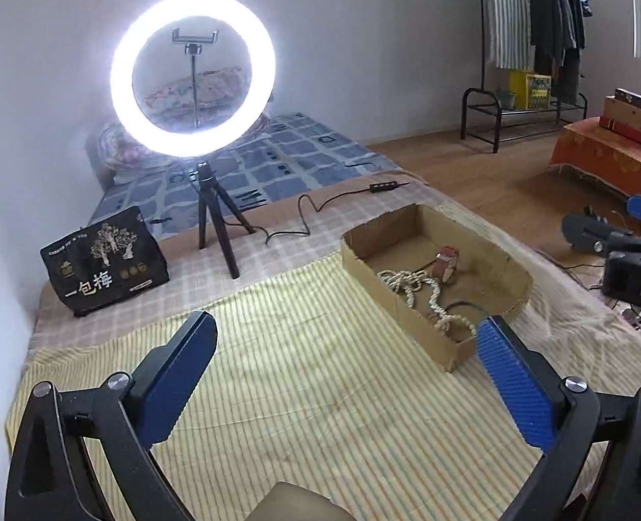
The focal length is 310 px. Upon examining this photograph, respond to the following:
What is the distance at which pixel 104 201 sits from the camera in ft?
3.199

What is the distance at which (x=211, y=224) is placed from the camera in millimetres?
682

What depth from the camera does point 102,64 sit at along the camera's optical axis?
1.064m

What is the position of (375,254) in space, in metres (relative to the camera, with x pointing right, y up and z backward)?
(0.091, 0.009, -0.520)

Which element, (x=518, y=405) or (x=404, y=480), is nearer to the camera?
(x=518, y=405)

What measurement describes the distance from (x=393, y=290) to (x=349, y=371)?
0.144 meters

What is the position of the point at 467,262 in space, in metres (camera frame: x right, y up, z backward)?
(0.233, -0.006, -0.460)

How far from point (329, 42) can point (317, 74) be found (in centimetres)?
20.5

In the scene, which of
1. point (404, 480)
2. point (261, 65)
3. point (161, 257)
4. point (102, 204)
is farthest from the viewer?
point (102, 204)

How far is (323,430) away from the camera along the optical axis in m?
0.307

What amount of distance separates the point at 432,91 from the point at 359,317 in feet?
6.574

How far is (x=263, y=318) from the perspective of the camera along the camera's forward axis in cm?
44.6

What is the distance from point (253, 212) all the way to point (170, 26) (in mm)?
445

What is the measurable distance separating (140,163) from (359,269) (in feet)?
3.383

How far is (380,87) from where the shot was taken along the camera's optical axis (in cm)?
171.6

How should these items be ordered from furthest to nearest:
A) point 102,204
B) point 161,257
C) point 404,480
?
point 102,204, point 161,257, point 404,480

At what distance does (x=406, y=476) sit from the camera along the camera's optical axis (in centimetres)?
25.2

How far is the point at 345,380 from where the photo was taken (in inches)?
13.92

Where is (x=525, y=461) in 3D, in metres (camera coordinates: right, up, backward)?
(0.205, -0.220, -0.226)

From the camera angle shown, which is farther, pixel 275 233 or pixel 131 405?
pixel 275 233

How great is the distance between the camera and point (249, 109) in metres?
0.438

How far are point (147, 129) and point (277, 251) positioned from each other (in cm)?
31.3

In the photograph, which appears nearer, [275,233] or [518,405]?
[518,405]
